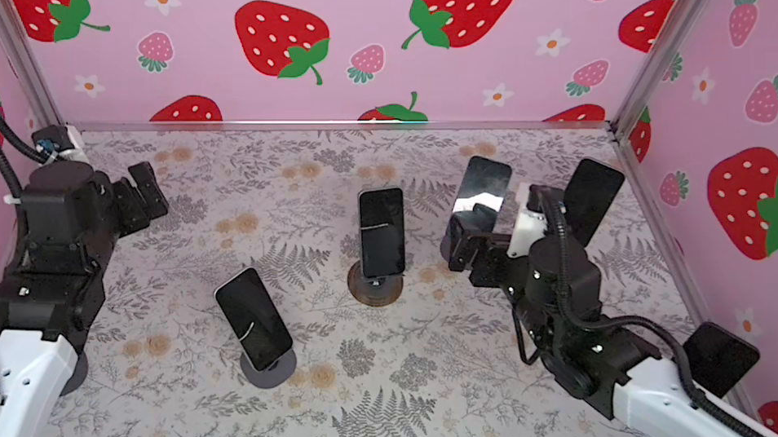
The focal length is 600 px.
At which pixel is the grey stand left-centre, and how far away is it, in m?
(269, 377), 0.899 m
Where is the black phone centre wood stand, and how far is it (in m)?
(382, 213), 0.909 m
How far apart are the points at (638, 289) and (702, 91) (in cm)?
36.2
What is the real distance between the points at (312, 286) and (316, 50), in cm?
44.8
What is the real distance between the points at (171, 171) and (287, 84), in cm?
28.6
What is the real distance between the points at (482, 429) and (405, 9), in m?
0.705
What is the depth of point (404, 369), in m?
0.908
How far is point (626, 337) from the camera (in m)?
0.602
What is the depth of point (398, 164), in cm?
117.5
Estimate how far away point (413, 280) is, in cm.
100.8
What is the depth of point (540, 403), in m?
0.877
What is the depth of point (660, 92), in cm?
116.4
